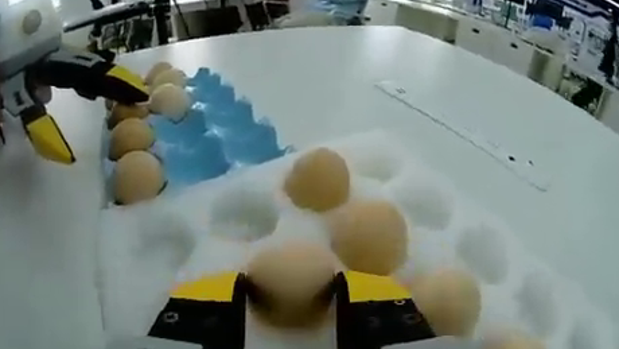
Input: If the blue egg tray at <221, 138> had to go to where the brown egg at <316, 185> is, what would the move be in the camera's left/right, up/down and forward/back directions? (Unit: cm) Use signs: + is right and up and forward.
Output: 7.1, -2.9, -5.5
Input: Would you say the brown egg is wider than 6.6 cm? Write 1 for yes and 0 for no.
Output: 0
